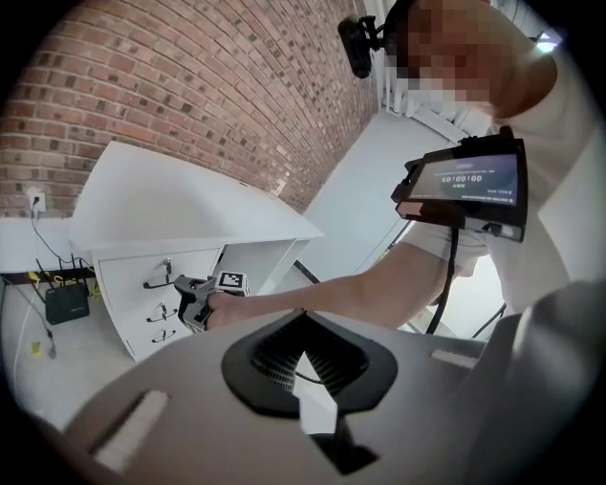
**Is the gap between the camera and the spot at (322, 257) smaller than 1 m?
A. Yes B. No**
B. No

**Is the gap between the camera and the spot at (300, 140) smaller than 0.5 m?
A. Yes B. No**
B. No

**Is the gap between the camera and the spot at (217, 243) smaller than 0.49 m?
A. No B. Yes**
B. Yes

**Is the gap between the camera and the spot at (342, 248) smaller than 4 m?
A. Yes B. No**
A. Yes

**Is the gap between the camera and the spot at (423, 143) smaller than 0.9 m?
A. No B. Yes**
A. No

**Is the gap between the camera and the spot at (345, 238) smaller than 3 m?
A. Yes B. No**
A. Yes

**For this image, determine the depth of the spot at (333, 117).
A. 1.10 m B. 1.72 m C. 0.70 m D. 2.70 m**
A. 1.10 m

